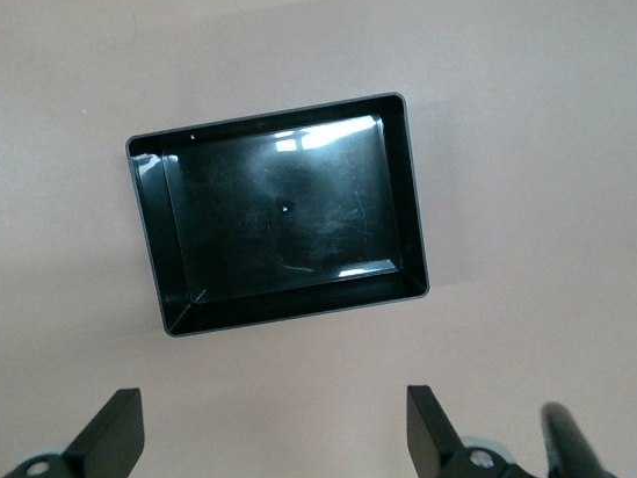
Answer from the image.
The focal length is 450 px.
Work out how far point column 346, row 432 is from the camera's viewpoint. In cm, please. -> Roughly 67.8 centimetres.
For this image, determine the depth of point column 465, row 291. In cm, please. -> It's 64.8 centimetres away.
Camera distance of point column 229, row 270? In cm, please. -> The depth is 63.0 centimetres.
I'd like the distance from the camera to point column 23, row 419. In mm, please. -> About 659 millimetres from the camera.
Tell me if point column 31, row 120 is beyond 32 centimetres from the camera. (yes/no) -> yes
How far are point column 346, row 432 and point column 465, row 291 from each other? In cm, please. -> The distance is about 27.4 centimetres.
